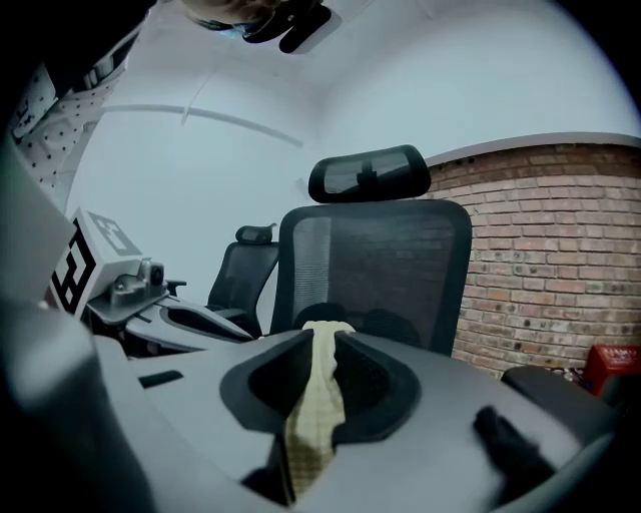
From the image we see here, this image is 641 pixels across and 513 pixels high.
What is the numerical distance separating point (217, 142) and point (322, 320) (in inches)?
66.26

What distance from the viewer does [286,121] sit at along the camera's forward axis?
136.6 cm

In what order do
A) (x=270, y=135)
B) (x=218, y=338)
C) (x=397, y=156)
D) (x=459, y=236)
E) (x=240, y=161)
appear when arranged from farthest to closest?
(x=270, y=135), (x=240, y=161), (x=397, y=156), (x=459, y=236), (x=218, y=338)

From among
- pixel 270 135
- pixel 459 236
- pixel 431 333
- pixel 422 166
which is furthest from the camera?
pixel 270 135

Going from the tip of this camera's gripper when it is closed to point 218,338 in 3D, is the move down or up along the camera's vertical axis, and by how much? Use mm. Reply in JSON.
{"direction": "down", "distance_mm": 18}

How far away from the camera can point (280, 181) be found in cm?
141.8

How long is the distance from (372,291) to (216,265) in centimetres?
125.6

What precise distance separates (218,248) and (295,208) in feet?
3.302

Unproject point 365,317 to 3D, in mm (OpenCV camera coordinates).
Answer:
(93, 135, 312)

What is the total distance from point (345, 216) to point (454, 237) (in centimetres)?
29.0

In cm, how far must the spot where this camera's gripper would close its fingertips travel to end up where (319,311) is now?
26.1

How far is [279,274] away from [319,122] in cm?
215.2

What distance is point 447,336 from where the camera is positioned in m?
0.233

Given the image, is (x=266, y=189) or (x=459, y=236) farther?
(x=266, y=189)

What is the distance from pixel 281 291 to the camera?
0.414m

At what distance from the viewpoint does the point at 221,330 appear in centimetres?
12.6

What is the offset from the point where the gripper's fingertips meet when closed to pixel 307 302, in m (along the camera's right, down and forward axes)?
(-0.031, 0.066, 0.268)

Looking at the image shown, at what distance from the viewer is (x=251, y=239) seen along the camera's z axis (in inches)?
41.11

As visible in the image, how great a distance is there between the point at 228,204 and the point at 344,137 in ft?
4.100

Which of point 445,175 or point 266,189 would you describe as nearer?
point 445,175

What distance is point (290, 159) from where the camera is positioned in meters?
1.455

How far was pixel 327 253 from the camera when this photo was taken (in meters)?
0.403

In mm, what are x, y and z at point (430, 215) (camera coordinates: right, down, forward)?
(270, -101, 326)

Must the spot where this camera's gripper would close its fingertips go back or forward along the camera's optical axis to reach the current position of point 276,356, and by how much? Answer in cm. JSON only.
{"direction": "back", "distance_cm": 4.1}

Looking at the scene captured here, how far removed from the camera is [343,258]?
0.381 metres

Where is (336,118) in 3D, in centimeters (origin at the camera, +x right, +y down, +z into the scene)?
(14.9, -155.4, 135.2)

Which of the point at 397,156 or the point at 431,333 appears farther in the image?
the point at 397,156
